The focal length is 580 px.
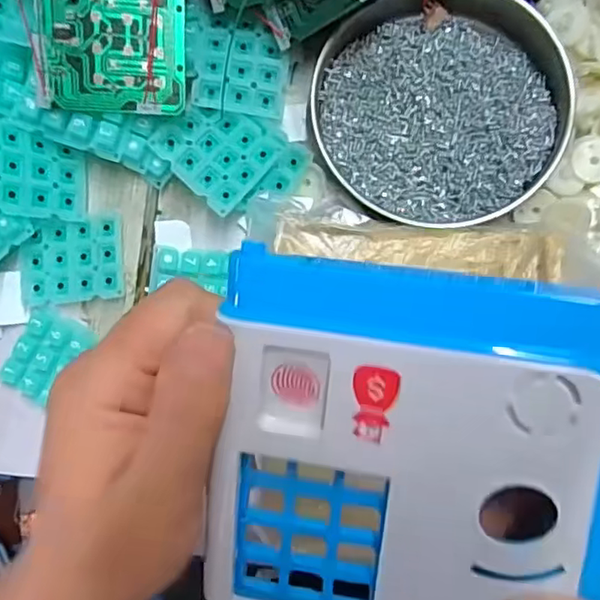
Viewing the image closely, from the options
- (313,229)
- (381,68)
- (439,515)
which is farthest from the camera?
(381,68)

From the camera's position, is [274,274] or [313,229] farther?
[313,229]

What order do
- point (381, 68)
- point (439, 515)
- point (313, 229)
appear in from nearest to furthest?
point (439, 515) < point (313, 229) < point (381, 68)

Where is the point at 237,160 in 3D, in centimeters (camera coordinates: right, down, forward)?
(-3.4, -7.7, 32.5)

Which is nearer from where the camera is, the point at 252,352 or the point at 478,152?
the point at 252,352

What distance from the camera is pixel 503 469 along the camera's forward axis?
0.507ft

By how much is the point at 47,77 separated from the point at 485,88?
0.232 m

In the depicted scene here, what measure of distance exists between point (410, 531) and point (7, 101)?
29.3 centimetres

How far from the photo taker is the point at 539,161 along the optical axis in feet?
1.033

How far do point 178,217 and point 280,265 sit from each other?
0.615 ft

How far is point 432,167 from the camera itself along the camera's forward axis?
32.9 cm

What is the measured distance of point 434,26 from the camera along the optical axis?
339 mm

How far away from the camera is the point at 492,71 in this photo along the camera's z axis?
13.06 inches

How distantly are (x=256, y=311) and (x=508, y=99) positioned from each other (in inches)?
8.97

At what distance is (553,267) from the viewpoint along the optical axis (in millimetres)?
286

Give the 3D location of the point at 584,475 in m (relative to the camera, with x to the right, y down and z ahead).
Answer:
(0.076, 0.047, 0.150)

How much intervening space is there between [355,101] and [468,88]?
0.063 m

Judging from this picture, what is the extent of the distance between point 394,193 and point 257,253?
0.176m

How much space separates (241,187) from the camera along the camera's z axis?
32.2 centimetres

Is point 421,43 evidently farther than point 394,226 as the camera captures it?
Yes

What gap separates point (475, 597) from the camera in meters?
0.166

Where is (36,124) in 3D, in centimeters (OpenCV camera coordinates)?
(-13.8, -9.1, 31.2)

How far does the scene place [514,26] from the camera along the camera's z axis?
1.107ft
